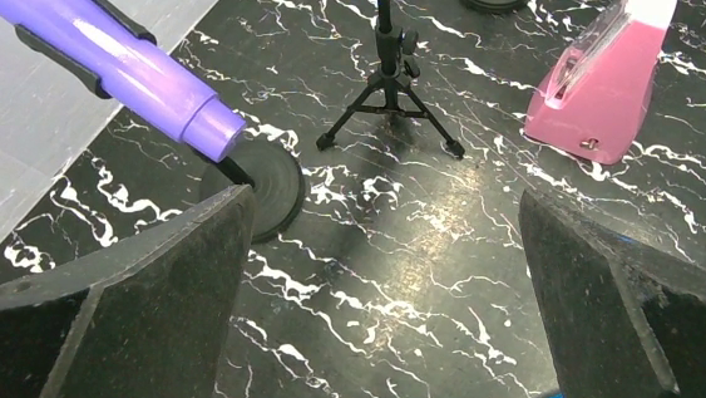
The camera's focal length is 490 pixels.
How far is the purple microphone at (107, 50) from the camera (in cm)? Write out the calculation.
True size ≈ 3.7 cm
Edges: (84, 83), (130, 18)
Apparent size = √((130 − 84)² + (83 − 18)²) = 80 px
Depth = focal length × true size / apparent size = 490 × 3.7 / 80 = 22.7 cm
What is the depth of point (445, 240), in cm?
51.0
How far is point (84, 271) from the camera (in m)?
0.08
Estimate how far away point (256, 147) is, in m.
0.55
